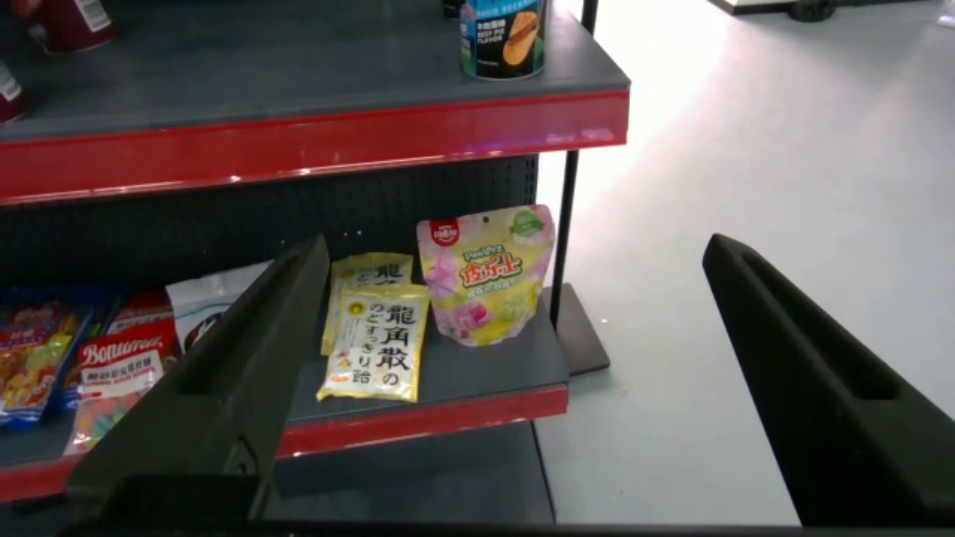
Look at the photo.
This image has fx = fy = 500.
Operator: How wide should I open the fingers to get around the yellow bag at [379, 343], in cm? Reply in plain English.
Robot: It measures about 11.9 cm.
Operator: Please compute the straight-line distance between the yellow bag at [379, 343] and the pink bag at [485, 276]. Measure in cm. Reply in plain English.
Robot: I'd say 18.4 cm.
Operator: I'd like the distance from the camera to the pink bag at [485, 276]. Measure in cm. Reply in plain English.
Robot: The pink bag at [485, 276] sits about 64.5 cm away.
